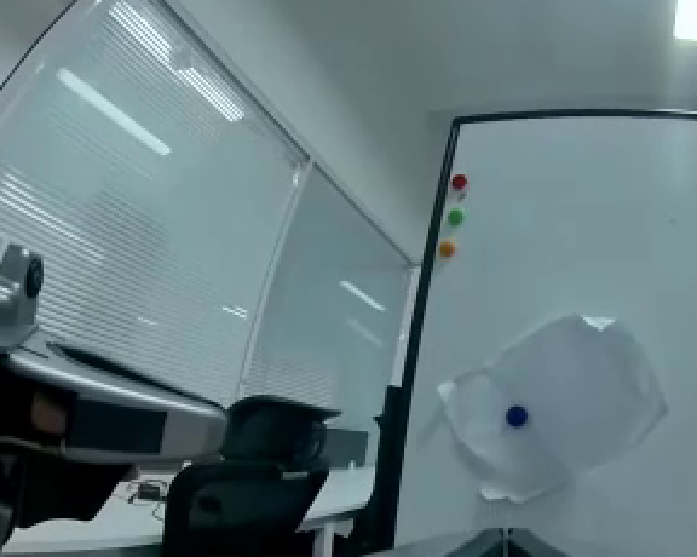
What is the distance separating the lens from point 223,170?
68.84 inches

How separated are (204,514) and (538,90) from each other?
3.128 meters

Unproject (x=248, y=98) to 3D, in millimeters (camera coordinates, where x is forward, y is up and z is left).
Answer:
(1830, 854, 515)

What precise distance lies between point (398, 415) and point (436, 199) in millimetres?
401

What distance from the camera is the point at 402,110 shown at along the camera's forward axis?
2.899m

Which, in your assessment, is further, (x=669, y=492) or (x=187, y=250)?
(x=187, y=250)

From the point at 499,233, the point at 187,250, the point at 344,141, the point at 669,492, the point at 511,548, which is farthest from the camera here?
the point at 344,141

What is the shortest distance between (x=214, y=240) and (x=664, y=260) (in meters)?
1.664

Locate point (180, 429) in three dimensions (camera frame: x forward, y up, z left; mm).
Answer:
(158, -61, 77)

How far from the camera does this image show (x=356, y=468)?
2342 millimetres

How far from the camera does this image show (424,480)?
0.479m

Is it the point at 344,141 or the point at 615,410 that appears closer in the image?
the point at 615,410

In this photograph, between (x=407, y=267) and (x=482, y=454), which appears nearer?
(x=482, y=454)

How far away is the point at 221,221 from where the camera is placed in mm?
1740

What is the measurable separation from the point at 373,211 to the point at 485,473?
2336mm

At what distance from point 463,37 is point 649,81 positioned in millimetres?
1382

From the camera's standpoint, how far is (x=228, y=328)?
1734 millimetres

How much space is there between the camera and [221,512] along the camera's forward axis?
71.5 centimetres

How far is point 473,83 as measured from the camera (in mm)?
2657

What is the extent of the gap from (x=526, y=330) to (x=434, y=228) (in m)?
0.260

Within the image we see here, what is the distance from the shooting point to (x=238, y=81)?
176.0cm

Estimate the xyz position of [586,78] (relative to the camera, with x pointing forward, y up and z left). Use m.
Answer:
(2.211, 1.580, -1.576)

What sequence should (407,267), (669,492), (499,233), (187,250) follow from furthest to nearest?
(407,267) > (187,250) > (499,233) > (669,492)
